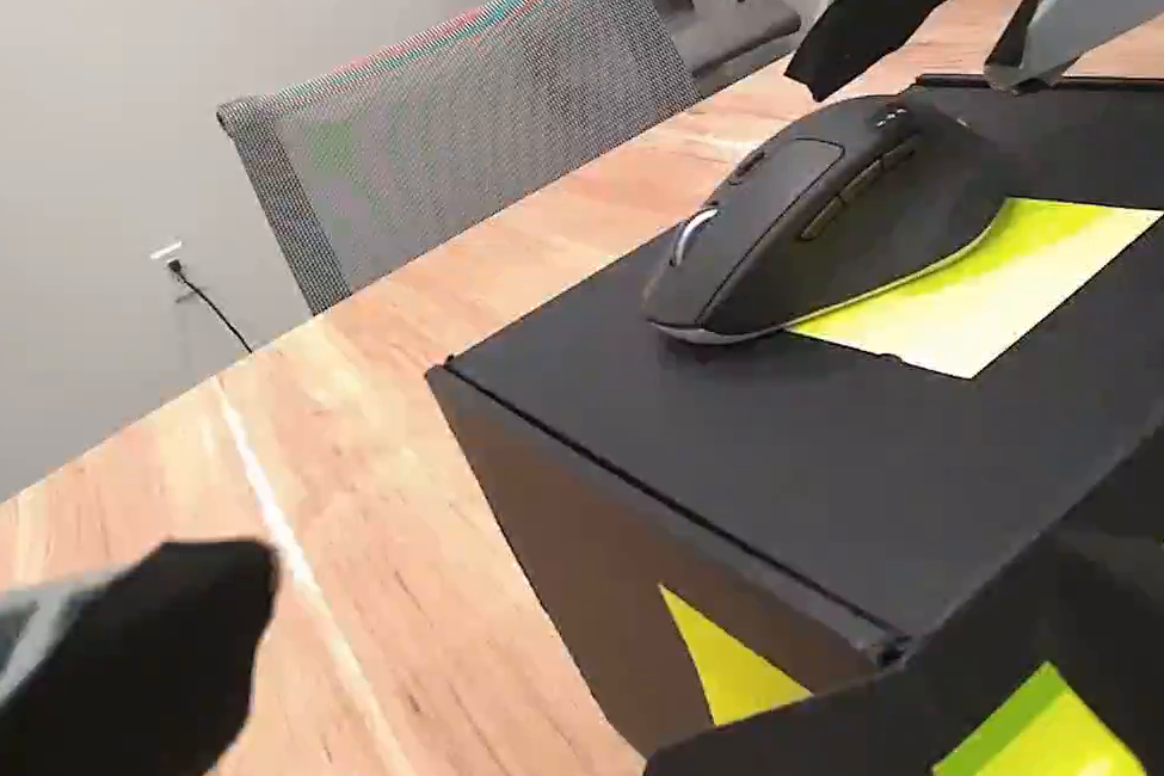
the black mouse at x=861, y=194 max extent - 4.0 inches
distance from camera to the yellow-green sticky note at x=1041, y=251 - 11.3 inches
